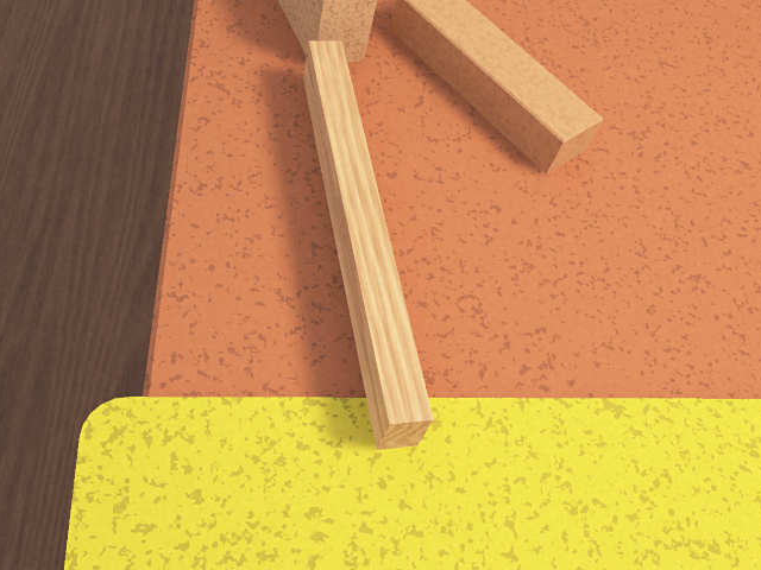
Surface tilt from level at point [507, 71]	0°
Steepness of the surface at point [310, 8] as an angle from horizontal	90°
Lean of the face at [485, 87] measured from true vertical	0°
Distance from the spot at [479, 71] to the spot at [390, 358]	145 millimeters
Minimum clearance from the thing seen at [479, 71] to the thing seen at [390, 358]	44 millimeters
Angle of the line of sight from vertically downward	35°
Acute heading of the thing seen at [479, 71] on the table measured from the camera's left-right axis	50°
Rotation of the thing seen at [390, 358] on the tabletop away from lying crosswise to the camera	79°
